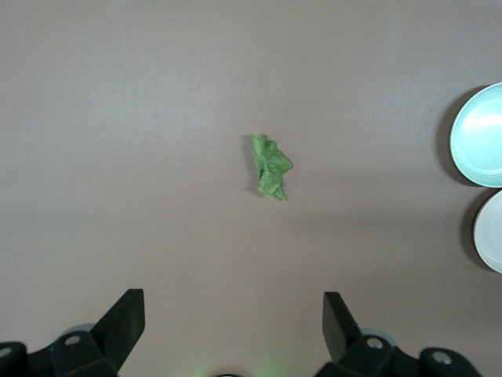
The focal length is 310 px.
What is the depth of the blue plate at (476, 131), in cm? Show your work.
True size ≈ 16.8 cm
Opposite edges: (476, 94), (476, 182)
Size in pixels = 182 − 94 = 88 px
Depth = focal length × true size / size in pixels = 310 × 16.8 / 88 = 59.2 cm
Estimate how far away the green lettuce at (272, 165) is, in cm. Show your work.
True size ≈ 11.8 cm
Opposite edges: (269, 140), (278, 198)
Size in pixels = √((278 − 269)² + (198 − 140)²) = 59 px
Depth = focal length × true size / size in pixels = 310 × 11.8 / 59 = 62.0 cm
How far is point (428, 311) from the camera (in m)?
0.67
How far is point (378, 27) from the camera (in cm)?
57.2
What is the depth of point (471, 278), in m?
0.66
